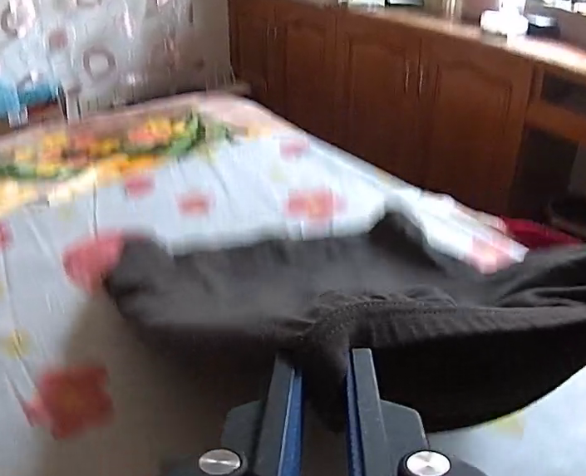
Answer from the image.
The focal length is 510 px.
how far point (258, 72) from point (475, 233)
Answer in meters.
about 1.94 meters
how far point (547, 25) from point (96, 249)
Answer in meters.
about 1.53 meters
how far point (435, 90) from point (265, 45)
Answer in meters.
about 0.89 meters
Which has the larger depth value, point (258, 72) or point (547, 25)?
point (258, 72)
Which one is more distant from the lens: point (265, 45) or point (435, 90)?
point (265, 45)
